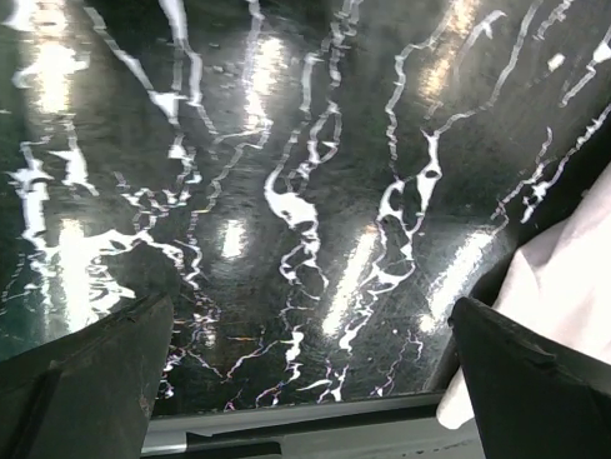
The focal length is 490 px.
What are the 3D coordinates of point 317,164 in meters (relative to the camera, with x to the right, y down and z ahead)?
(0.005, -0.027, 0.200)

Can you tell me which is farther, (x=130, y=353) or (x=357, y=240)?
(x=357, y=240)

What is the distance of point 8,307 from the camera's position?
0.707 feet

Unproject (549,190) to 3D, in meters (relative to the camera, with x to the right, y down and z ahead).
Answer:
(0.124, -0.020, 0.244)

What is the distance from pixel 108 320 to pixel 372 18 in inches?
4.93

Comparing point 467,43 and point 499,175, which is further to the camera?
point 499,175

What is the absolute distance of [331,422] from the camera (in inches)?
14.78

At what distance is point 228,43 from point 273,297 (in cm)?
13.3

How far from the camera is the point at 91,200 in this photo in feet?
0.616

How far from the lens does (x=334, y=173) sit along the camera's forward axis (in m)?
0.205

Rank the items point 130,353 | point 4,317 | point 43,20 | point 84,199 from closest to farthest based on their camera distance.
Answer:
1. point 130,353
2. point 43,20
3. point 84,199
4. point 4,317

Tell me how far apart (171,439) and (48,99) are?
0.849 feet

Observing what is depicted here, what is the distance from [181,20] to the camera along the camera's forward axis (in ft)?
0.496

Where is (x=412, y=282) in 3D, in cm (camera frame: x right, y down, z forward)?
(6.0, 2.9, 27.1)

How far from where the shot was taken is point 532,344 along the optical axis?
0.103 meters

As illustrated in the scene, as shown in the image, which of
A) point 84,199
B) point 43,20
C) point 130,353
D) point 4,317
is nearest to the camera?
point 130,353

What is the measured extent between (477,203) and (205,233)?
0.131 m

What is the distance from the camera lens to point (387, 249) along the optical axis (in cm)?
24.6

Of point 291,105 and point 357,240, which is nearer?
point 291,105

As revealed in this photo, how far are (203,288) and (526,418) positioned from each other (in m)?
0.168

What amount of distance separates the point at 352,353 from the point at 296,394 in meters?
0.053

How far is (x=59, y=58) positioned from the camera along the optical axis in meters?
0.151

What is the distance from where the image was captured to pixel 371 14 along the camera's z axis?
163 mm
